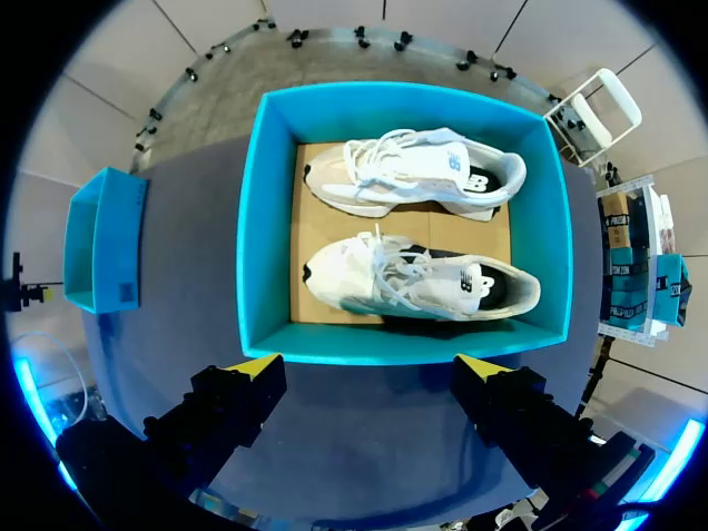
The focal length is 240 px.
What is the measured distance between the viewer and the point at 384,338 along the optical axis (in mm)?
262

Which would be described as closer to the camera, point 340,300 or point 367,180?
point 367,180

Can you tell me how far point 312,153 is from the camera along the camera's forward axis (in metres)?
0.343

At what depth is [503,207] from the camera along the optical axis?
326 millimetres

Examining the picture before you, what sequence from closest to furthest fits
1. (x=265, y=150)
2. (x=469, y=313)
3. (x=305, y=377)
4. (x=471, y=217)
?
1. (x=469, y=313)
2. (x=265, y=150)
3. (x=471, y=217)
4. (x=305, y=377)

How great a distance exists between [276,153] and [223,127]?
3.965 ft

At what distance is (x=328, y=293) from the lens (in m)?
0.276

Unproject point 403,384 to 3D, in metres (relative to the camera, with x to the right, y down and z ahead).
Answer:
(0.077, 0.191, 0.335)

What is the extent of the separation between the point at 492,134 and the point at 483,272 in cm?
21.0

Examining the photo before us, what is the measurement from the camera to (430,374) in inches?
13.10

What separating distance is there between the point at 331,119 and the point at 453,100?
16.2cm

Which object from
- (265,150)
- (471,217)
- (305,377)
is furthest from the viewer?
(305,377)

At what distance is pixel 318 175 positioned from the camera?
0.277m

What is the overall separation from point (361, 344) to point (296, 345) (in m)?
0.069

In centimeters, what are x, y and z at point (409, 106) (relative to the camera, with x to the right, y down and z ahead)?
(6.4, -19.8, 23.6)

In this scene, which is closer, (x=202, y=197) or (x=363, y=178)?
(x=363, y=178)

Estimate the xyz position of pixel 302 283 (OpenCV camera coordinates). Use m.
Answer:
(-0.077, 0.026, 0.343)

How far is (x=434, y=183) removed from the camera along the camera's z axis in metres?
0.223

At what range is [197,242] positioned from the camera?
0.360 metres

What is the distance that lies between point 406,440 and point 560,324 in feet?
1.061

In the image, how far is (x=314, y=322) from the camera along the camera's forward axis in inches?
13.53

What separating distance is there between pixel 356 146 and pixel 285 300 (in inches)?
8.99
